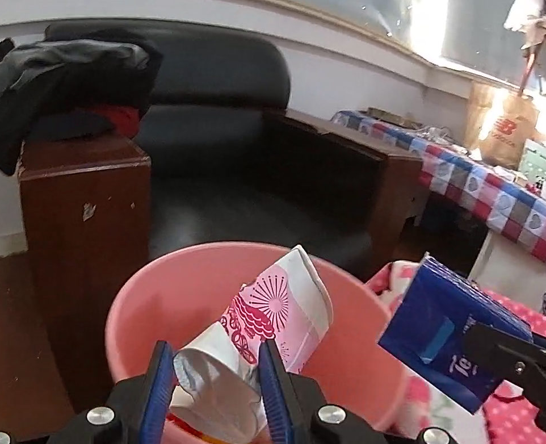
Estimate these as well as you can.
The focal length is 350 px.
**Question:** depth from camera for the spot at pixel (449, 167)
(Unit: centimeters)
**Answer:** 130.1 cm.

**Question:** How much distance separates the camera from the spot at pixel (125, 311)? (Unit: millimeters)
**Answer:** 227 mm.

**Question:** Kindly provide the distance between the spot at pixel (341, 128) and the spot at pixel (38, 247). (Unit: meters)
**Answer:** 0.844 m.

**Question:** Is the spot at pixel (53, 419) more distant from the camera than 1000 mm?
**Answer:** No.

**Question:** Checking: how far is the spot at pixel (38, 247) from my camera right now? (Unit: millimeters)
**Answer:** 393 mm.

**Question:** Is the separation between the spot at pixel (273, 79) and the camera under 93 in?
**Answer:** Yes.

